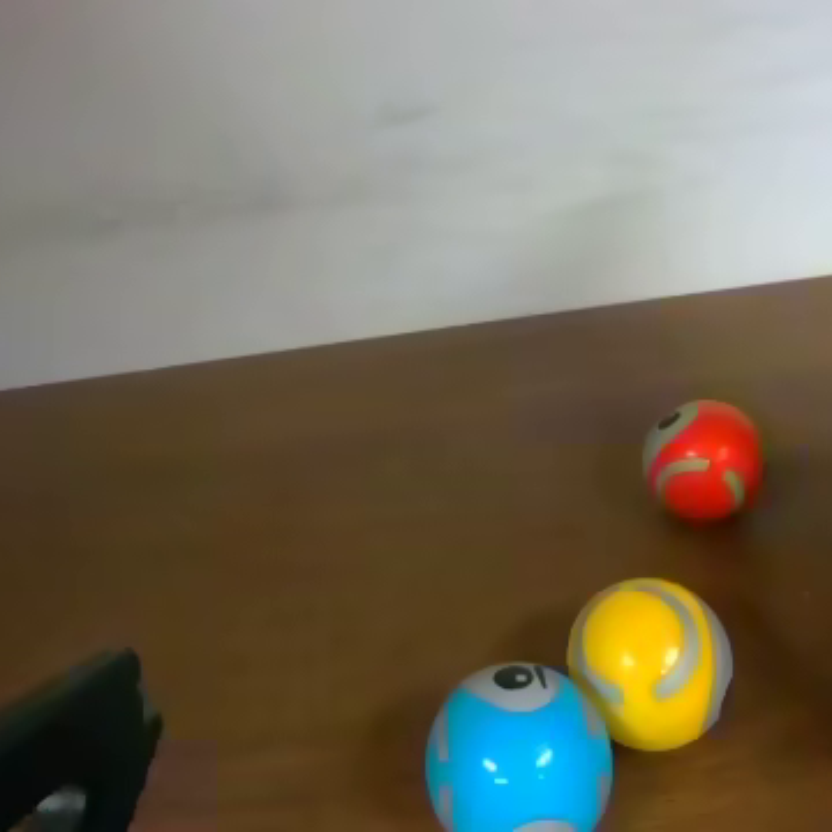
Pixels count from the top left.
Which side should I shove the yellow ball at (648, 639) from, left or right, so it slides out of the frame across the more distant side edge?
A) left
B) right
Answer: B
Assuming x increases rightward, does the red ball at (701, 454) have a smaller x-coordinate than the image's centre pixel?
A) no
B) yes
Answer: A
